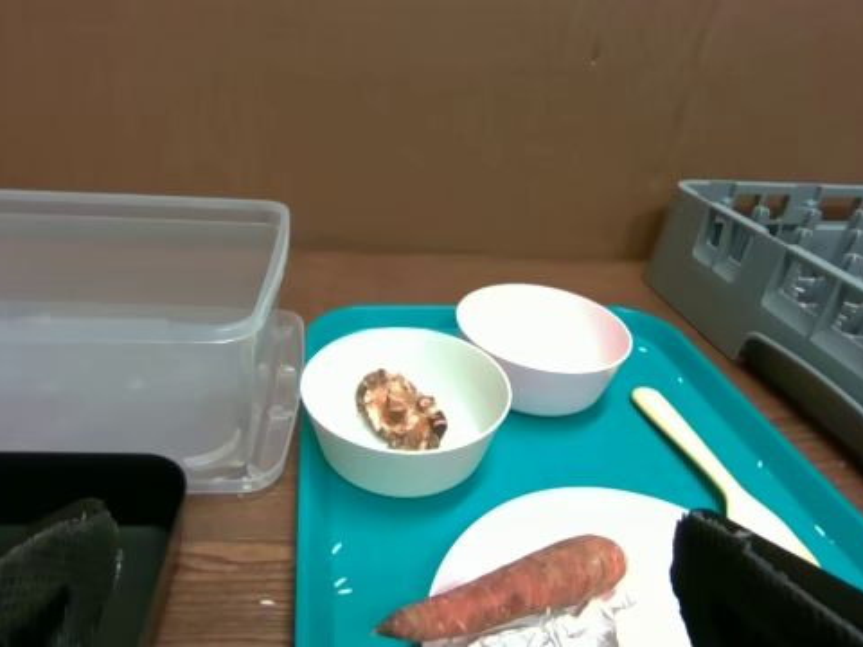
[request] If this photo were cut into a left photo and a right photo, which one, left or right, would the grey dish rack @ x=813, y=272 mostly be missing from?
[reply] Left
[request] Does moving the grey dish rack @ x=813, y=272 to the image centre require increasing its x-coordinate?
[reply] No
